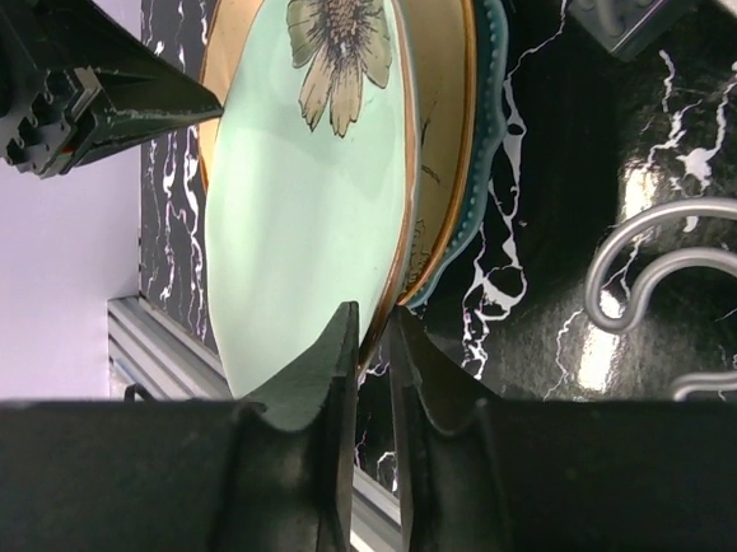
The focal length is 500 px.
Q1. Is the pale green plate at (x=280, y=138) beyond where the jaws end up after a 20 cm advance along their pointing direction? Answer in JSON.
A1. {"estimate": false}

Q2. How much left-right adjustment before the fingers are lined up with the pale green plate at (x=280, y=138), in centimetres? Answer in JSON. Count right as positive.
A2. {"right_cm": -4.6}

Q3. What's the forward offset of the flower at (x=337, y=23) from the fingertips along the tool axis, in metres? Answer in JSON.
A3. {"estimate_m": 0.118}

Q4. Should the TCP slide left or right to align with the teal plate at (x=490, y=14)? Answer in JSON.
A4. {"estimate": "right"}

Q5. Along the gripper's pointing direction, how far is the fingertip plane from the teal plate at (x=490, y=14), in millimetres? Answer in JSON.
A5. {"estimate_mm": 93}

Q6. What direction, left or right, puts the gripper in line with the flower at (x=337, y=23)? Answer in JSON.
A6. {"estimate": "left"}

